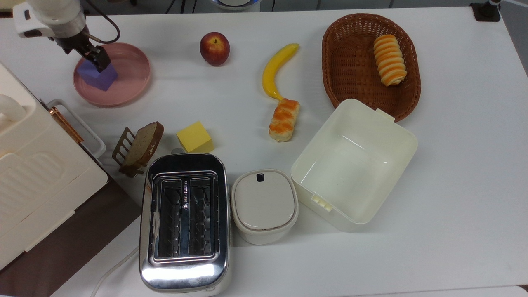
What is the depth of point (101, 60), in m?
0.841
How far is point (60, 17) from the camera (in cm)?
68.9
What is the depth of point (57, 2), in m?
0.652
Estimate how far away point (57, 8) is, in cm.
66.3
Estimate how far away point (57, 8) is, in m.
0.663
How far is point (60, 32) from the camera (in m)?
0.727
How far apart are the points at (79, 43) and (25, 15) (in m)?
0.109
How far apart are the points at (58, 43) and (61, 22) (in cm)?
10.0
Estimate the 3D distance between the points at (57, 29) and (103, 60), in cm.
13.8
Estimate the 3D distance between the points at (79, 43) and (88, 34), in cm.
3.1
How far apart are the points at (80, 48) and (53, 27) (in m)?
0.116
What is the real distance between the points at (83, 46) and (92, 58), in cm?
4.5
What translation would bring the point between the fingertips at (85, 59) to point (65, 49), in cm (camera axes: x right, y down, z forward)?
-3.8, -1.9, -2.3
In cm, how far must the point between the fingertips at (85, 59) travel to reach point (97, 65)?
7.2
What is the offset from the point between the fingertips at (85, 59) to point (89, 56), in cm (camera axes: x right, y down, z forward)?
3.9, 0.7, -6.1
